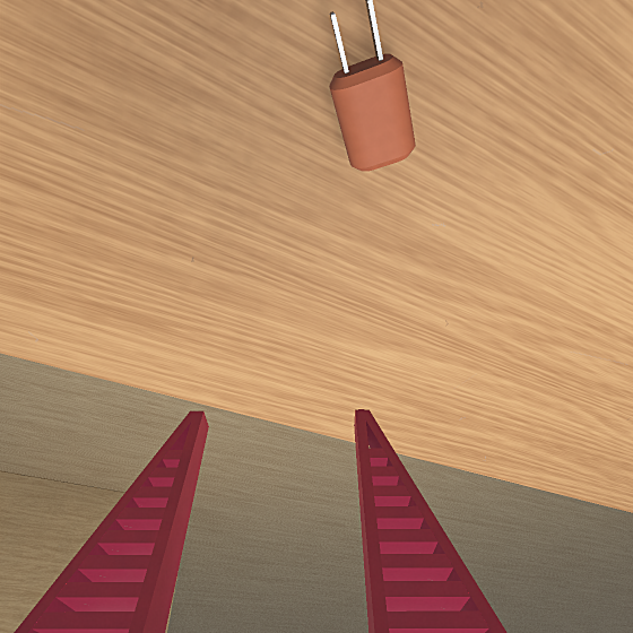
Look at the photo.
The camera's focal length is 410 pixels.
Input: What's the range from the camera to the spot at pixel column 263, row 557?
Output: 2.043m
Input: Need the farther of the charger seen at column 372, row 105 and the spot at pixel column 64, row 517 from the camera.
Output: the spot at pixel column 64, row 517
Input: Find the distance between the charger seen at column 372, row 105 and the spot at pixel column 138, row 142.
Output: 0.099m
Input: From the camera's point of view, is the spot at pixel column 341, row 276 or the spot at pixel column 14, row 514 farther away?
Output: the spot at pixel column 14, row 514
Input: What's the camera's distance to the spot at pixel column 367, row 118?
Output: 0.153m
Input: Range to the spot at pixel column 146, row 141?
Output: 0.175m
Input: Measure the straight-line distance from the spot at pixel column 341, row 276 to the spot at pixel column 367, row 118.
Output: 0.088m
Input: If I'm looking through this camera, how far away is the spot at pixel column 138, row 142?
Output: 0.175m
